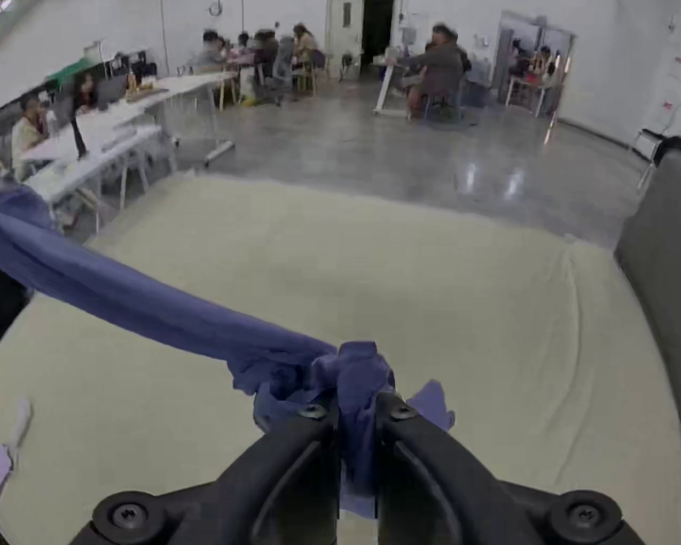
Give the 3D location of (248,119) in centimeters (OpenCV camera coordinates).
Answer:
(-123.3, -200.5, 356.9)

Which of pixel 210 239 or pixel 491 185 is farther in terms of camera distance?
pixel 491 185

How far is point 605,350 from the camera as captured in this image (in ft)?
1.923

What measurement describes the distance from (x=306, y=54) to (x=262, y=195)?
4.248 meters

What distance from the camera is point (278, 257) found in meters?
0.835

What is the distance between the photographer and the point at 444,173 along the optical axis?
252.3 cm

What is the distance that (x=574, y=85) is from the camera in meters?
4.304

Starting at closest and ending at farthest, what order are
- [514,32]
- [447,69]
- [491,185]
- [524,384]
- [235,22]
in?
[524,384] → [491,185] → [447,69] → [514,32] → [235,22]

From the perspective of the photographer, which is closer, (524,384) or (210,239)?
(524,384)

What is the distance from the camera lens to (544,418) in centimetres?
48.7

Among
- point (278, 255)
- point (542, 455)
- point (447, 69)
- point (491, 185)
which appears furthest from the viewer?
point (447, 69)

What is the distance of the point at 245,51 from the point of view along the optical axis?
3.709m

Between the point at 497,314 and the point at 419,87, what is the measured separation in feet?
11.775

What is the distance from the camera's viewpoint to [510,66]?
15.254 ft

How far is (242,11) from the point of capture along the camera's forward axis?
4.902m

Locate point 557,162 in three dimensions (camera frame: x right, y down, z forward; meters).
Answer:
(2.850, -1.444, 3.149)

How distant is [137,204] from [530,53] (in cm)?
715.1

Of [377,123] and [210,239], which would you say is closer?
[210,239]

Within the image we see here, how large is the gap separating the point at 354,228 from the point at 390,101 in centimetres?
371.6

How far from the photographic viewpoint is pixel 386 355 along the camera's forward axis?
617mm

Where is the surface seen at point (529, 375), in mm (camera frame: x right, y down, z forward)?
(415, 233, 565)

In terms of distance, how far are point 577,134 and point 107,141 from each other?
721.0cm

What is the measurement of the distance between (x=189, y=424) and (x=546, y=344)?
2.651 ft
